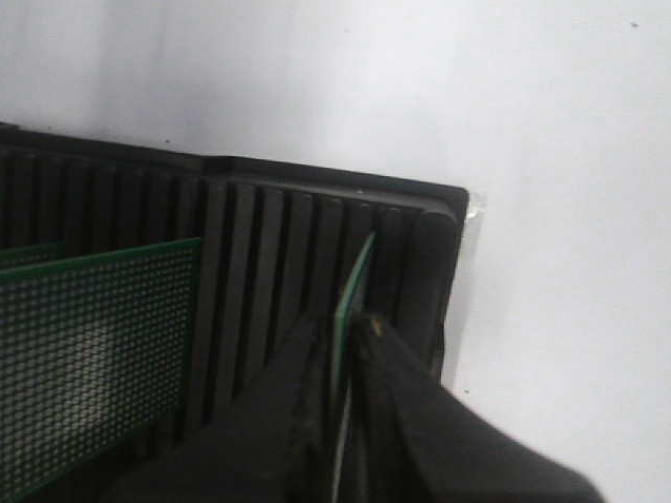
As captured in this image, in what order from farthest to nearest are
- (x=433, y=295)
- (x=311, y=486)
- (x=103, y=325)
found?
(x=433, y=295) → (x=103, y=325) → (x=311, y=486)

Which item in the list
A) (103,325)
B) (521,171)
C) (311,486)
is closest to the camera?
(311,486)

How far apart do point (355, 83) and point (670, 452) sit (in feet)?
0.584

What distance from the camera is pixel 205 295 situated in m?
0.175

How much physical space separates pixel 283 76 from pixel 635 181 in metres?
0.133

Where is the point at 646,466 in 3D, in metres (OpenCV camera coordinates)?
(0.114, 0.079, 0.194)

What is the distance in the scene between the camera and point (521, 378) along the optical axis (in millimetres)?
196

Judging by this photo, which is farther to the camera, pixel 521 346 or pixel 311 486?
pixel 521 346

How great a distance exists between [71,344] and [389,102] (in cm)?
13.1

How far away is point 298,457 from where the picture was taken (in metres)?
0.064

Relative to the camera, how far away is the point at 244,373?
179mm

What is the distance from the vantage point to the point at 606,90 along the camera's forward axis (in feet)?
0.596

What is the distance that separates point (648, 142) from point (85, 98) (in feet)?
0.691

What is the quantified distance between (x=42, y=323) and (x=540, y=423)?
0.555 feet

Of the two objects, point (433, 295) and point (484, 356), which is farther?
point (484, 356)

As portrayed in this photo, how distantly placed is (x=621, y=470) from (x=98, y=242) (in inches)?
7.99

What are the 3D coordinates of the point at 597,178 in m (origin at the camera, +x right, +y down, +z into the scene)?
(0.094, -0.026, 0.185)

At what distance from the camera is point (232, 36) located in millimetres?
195

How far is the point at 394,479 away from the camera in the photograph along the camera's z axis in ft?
0.230

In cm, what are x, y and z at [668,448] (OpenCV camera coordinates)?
(12.1, 7.2, 19.3)

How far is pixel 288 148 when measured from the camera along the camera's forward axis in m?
0.196

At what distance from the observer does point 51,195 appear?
0.170 metres
